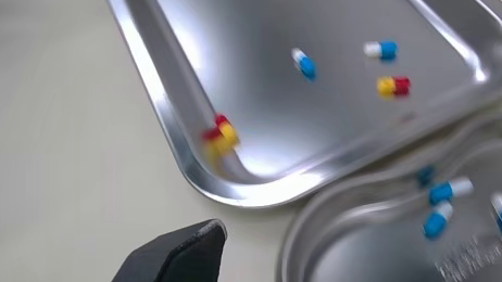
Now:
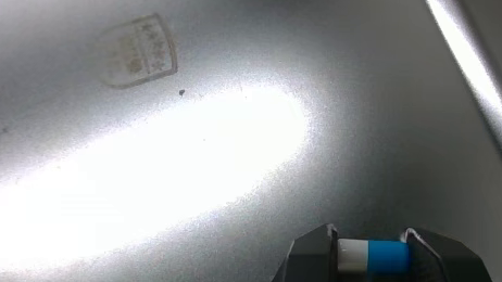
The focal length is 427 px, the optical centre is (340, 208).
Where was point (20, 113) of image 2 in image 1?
[235, 39]
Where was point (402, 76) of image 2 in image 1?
[378, 5]
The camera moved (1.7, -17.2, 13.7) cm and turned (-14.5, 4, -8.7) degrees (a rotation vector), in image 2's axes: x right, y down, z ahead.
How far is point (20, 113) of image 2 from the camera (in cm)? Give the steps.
In image 1: (235, 39)
Lens distortion: small
Without the rotation = (235, 39) rotated by (14.5, -4, 8.7) degrees = (224, -128)
Disparity in y = -128 − 113 = -241 px
Pixels from centre = -128 − 208 = -336 px
Depth = (focal length × move down − pixels from centre × move ahead) / disparity = (427 × (-17.2) − (-336) × 13.7) / (-241) = (-7344.4 − (-4603.2)) / (-241) = -2741.2 / (-241) = 11.4 cm
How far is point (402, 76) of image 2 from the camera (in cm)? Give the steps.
In image 1: (378, 5)
Lens distortion: small
Without the rotation = (378, 5) rotated by (14.5, -4, 8.7) degrees = (396, -139)
Disparity in y = -139 − 76 = -215 px
Pixels from centre = -139 − 208 = -347 px
Depth = (focal length × move down − pixels from centre × move ahead) / disparity = (427 × (-17.2) − (-347) × 13.7) / (-215) = (-7344.4 − (-4753.9)) / (-215) = -2590.5 / (-215) = 12.0 cm
